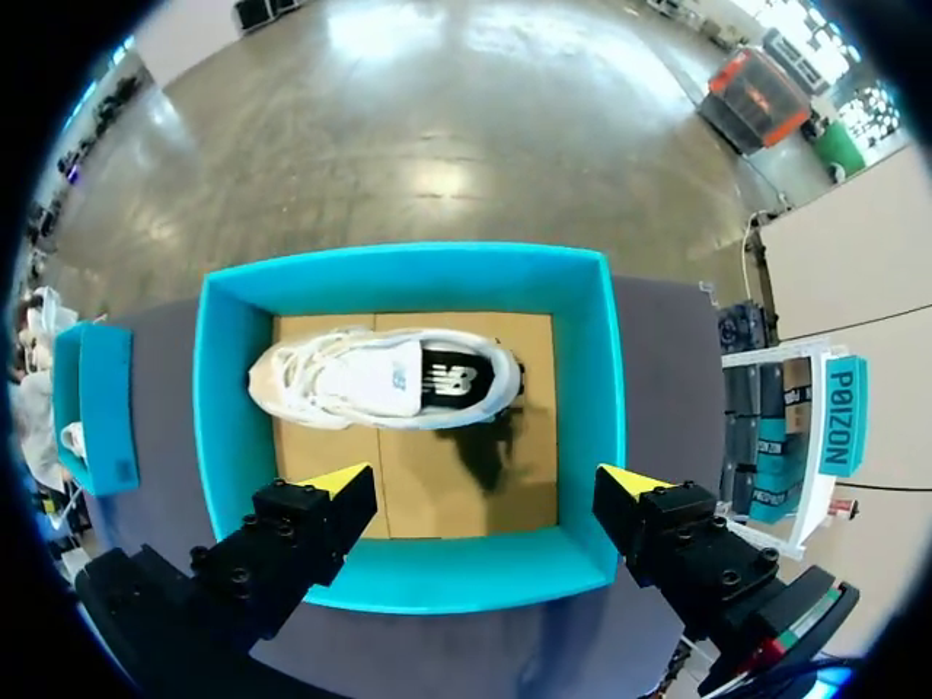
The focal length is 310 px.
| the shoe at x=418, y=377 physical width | 3 inches |
